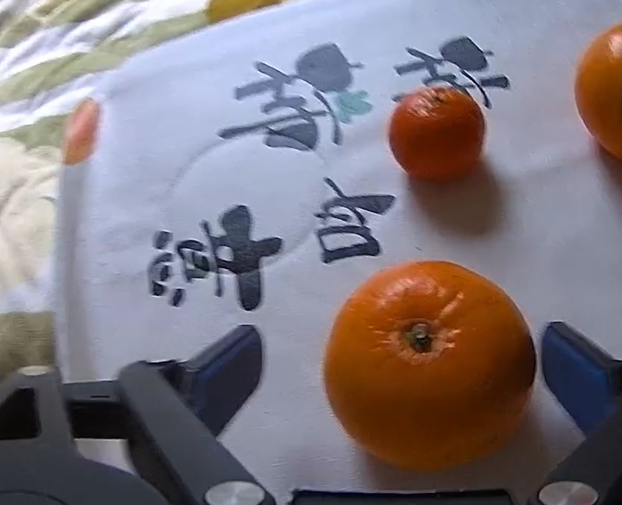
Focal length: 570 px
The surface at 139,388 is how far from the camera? Somewhere near 97 millimetres.
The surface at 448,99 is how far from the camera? Somewhere near 200 millimetres.
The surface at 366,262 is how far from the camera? Somewhere near 202 millimetres.
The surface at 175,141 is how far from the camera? Somewhere near 259 millimetres.
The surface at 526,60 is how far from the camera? Somewhere near 241 millimetres.
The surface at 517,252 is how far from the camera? Somewhere near 191 millimetres.
